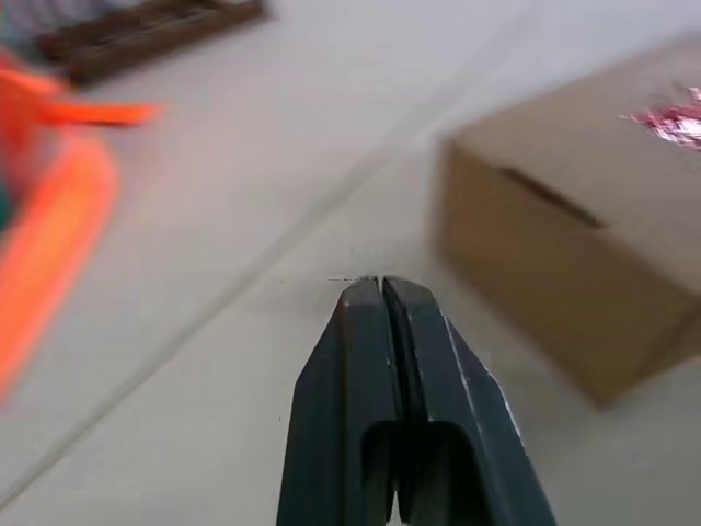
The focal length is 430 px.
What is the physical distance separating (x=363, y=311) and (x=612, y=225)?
88 mm

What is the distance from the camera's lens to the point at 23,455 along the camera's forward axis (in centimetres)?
17.7

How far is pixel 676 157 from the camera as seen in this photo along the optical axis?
0.140m

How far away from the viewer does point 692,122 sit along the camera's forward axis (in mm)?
154

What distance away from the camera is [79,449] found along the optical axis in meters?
0.175

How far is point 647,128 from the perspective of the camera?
0.504ft

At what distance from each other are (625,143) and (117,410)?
0.226m

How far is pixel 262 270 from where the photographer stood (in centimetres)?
22.8

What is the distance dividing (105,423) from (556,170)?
7.95 inches

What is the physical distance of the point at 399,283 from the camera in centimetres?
8.1

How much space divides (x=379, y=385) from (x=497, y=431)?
17mm

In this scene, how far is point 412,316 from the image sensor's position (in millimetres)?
72

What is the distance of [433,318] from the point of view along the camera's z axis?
0.072 metres

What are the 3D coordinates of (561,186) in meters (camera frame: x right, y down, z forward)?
(0.066, -0.024, 0.133)

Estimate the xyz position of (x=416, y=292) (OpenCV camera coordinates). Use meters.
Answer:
(0.012, 0.005, 0.078)

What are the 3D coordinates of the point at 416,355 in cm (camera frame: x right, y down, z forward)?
(1.0, 1.4, 6.5)

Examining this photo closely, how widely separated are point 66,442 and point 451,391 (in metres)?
0.186
